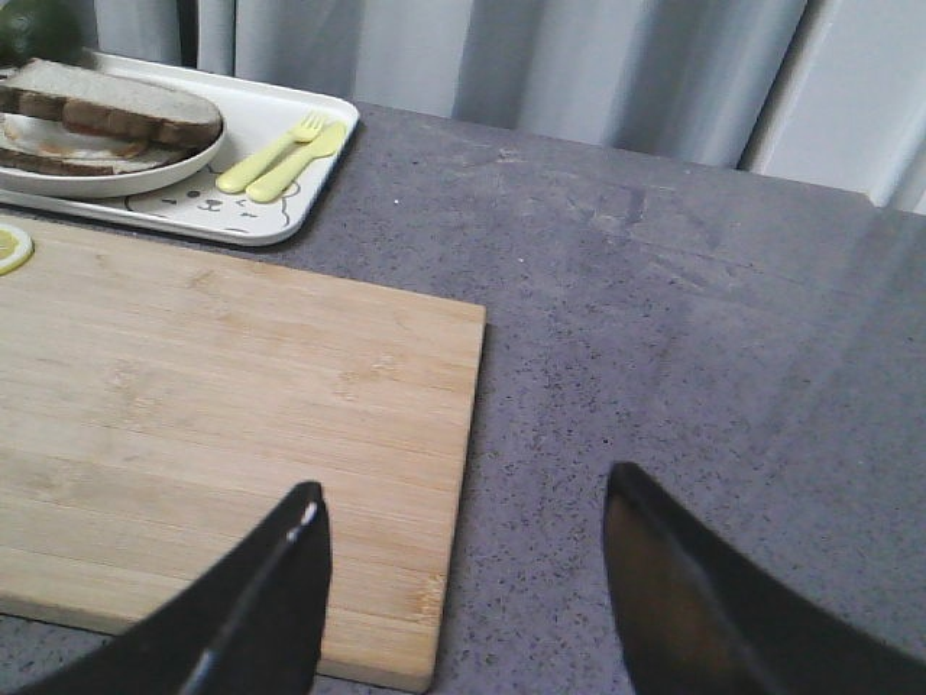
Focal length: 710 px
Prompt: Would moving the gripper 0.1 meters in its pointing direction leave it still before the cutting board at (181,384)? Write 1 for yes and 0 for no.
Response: 1

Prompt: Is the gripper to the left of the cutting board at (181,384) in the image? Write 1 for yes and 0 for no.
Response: 0

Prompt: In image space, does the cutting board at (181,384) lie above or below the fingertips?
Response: above

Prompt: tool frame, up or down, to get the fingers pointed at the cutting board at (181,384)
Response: down

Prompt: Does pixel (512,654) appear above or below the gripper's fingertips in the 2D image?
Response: below

